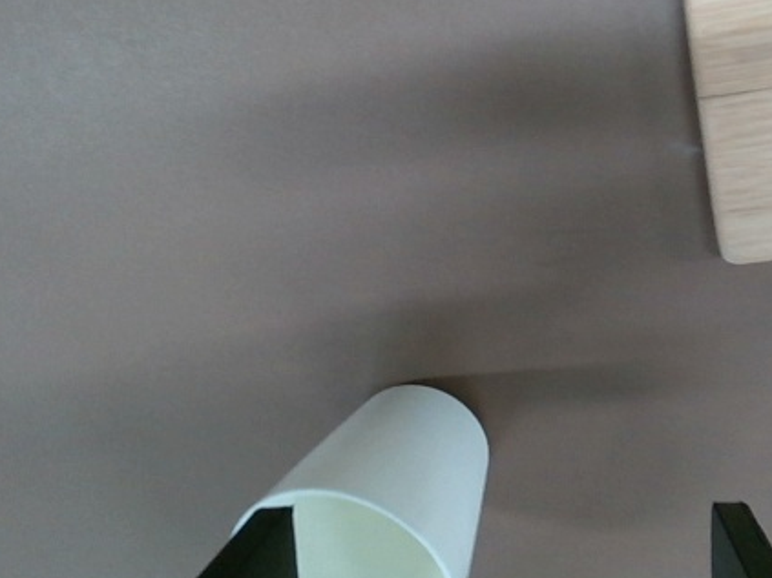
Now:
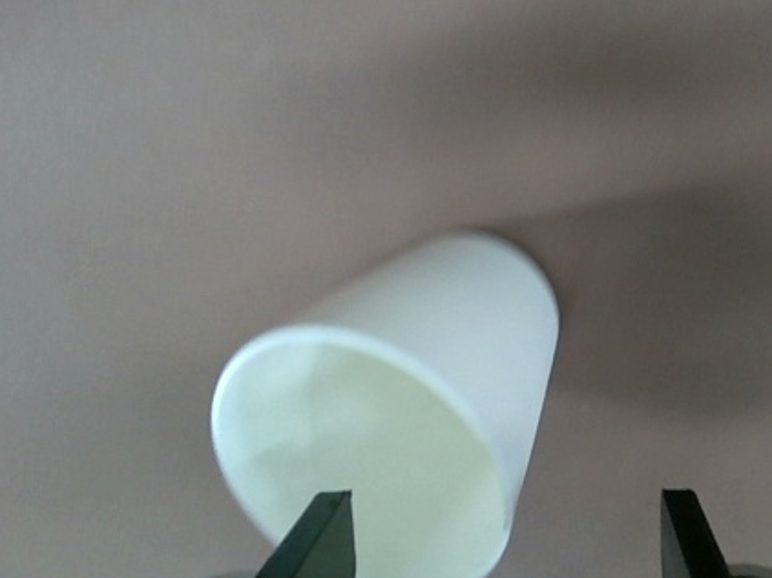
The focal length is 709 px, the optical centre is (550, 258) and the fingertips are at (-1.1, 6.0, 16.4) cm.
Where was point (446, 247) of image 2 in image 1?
[400, 398]
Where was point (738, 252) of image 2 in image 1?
[629, 411]
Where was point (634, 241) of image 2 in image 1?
[548, 398]
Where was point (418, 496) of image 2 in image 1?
out of view
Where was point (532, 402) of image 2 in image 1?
[470, 520]
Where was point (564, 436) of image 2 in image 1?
[496, 543]
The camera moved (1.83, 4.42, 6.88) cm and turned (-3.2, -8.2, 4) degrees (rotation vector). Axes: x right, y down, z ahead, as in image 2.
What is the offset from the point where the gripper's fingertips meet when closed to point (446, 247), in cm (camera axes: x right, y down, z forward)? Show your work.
Match in image 1: (400, 398)
Lens distortion: small
Without the rotation = (400, 398) rotated by (3.2, 8.2, -4) degrees = (513, 361)
Shift in y = 361 - 247 = 114 px
Pixels from centre = 361 - 258 = 103 px
Depth = (focal length * move down - pixels from centre * move ahead) / shift = (709 * 4.42 - 103 * 6.88) / 114 = (3133.78 - 708.64) / 114 = 2425.14 / 114 = 21.3 cm
Right of the camera = (x - centre x) * depth / focal length = (446 - 550) * 21.3 / 709 = -3.1 cm
Down from the camera = (y - centre y) * depth / focal length = (247 - 258) * 21.3 / 709 = -0.3 cm
From the fingertips = (right, down, depth) - fingertips = (-3.1, -0.3, 21.3) - (-1.1, 6.0, 16.4) = (-2.0, -6.3, 4.9) cm
Would the fingertips close on that exact spot? no
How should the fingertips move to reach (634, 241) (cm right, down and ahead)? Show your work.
Match in image 1: (548, 398)
Lens distortion: small
Without the rotation = (548, 398) rotated by (3.2, 8.2, -4) degrees = (658, 355)
Shift in y = 355 - 241 = 114 px
Pixels from centre = 355 - 258 = 97 px
Depth = (focal length * move down - pixels from centre * move ahead) / shift = (709 * 4.42 - 97 * 6.88) / 114 = (3133.78 - 667.36) / 114 = 2466.42 / 114 = 21.6 cm
Right of the camera = (x - centre x) * depth / focal length = (634 - 550) * 21.6 / 709 = 2.6 cm
Down from the camera = (y - centre y) * depth / focal length = (241 - 258) * 21.6 / 709 = -0.5 cm
From the fingertips = (right, down, depth) - fingertips = (2.6, -0.5, 21.6) - (-1.1, 6.0, 16.4) = (3.7, -6.5, 5.2) cm
Would the fingertips close on that exact spot? no
